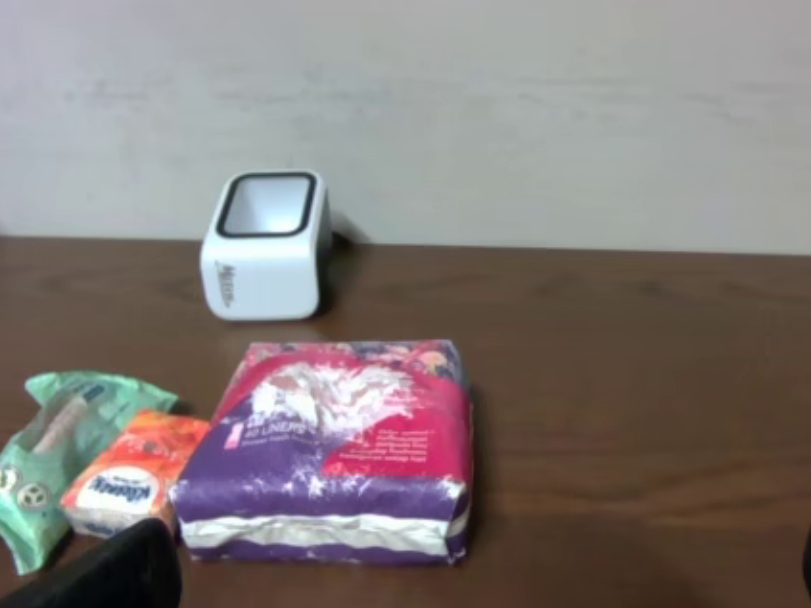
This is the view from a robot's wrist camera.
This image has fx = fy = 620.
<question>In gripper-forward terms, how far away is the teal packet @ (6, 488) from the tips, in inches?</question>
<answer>6.3 inches.</answer>
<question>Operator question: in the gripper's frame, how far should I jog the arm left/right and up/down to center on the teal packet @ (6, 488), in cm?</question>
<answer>22.2 centimeters left and 11.1 centimeters down.</answer>
